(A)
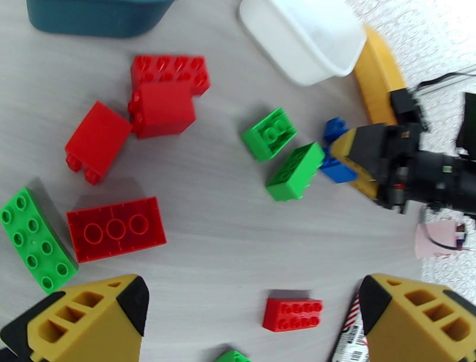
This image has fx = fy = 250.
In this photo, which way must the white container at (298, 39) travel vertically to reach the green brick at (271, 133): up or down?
down
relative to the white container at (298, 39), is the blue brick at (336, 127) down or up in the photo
down
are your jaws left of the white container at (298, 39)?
yes
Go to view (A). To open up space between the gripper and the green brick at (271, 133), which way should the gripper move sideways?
left
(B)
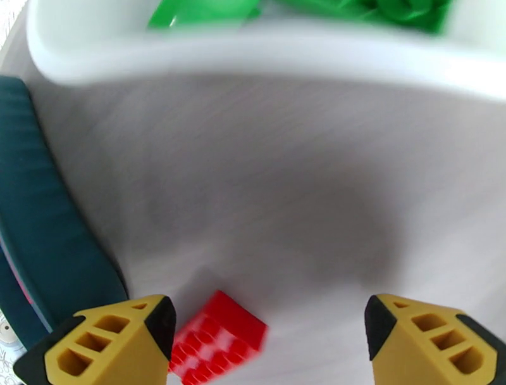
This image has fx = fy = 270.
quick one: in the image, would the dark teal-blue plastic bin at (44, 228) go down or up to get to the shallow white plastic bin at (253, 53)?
up
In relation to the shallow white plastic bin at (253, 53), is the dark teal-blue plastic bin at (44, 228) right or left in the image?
left
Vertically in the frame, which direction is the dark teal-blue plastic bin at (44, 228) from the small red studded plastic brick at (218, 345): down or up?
up
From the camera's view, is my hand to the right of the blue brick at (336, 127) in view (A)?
no
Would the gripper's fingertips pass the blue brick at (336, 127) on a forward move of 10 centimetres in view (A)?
no
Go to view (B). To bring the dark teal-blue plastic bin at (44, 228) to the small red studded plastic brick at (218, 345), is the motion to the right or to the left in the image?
right
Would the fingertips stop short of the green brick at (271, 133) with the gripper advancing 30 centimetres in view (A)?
no
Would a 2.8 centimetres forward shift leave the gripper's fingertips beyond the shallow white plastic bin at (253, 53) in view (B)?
no
